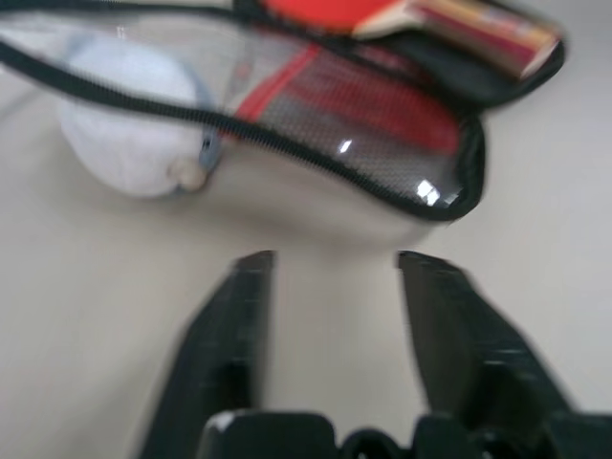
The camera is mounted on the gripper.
Tell me which of the spot at pixel (183,341) and the spot at pixel (152,175) is more distant from the lens.
Answer:
spot at pixel (152,175)
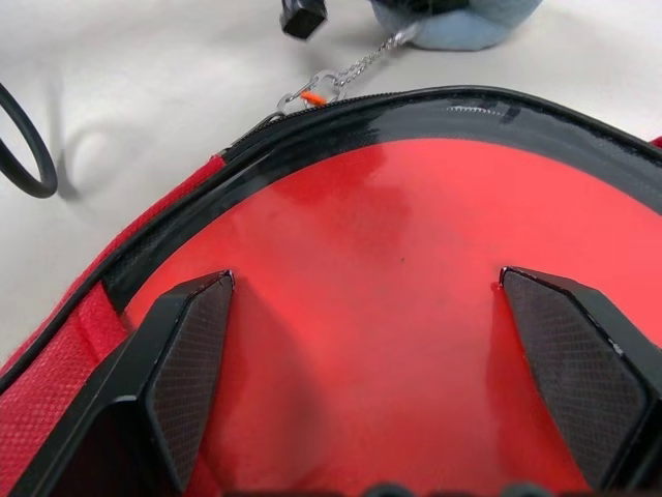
Tell me which of the spot at pixel (601,326) and the spot at pixel (351,399) is more distant from the lens.
Answer:
spot at pixel (351,399)
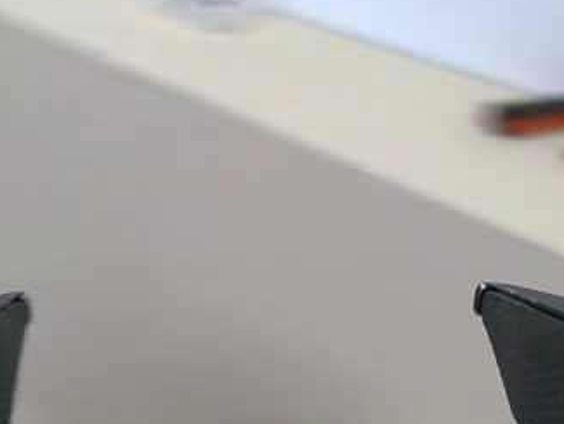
Tell me which of the spot at pixel (544,327) and the spot at pixel (479,136) is more distant from the lens.
Answer:
spot at pixel (479,136)
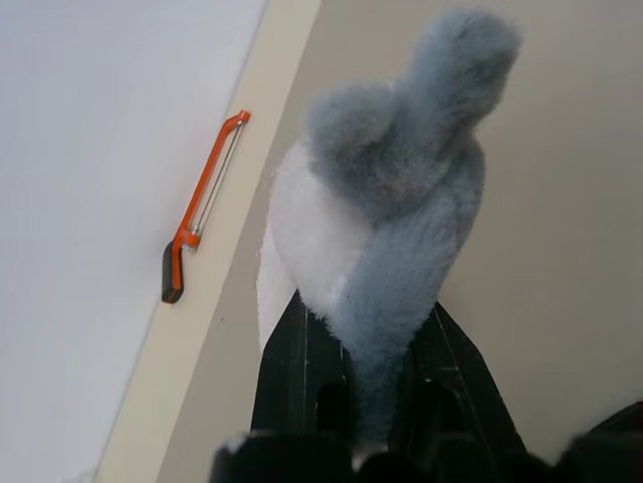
Tell me which of the spot at pixel (112,409) and the spot at pixel (458,117) is more distant from the lens.
Answer:
spot at pixel (112,409)
